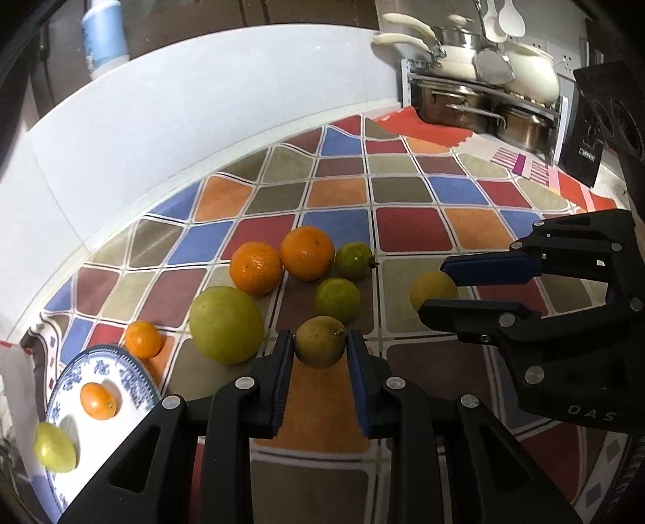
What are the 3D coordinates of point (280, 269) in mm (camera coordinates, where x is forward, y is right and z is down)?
(185, -29, -4)

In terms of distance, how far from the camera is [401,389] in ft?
0.243

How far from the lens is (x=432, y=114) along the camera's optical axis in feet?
1.483

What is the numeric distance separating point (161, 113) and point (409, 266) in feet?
1.126

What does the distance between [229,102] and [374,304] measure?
33.5 cm

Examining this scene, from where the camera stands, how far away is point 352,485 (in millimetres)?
95

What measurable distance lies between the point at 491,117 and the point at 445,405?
0.649m

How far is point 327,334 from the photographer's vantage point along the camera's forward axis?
11.6 centimetres

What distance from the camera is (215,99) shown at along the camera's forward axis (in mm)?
261

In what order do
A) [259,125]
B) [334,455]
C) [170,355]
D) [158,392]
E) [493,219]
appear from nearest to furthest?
[334,455] < [158,392] < [170,355] < [493,219] < [259,125]

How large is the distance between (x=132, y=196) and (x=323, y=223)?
0.259 m

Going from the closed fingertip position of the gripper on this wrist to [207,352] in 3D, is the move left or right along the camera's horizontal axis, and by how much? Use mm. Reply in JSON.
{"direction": "left", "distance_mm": 68}

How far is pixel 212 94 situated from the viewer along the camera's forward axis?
253 millimetres

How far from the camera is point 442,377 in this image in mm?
129

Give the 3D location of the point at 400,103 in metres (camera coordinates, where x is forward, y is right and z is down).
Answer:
(0.506, 0.208, -0.440)

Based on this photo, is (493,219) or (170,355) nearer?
(170,355)

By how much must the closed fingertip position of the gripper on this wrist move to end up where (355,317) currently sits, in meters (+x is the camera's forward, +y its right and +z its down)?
(0.039, 0.025, -0.005)

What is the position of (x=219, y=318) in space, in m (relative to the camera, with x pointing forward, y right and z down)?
(0.135, -0.058, 0.026)

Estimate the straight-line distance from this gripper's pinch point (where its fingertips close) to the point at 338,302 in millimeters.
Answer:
33

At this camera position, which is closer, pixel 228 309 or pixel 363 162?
pixel 228 309

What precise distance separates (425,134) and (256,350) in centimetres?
50.0

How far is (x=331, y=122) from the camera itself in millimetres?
397

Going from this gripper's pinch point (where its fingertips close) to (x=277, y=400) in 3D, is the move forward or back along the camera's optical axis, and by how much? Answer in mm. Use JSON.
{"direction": "back", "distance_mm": 55}

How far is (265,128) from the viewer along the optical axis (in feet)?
1.119

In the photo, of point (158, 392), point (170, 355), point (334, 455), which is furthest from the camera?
point (170, 355)

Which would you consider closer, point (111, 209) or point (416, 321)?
point (416, 321)
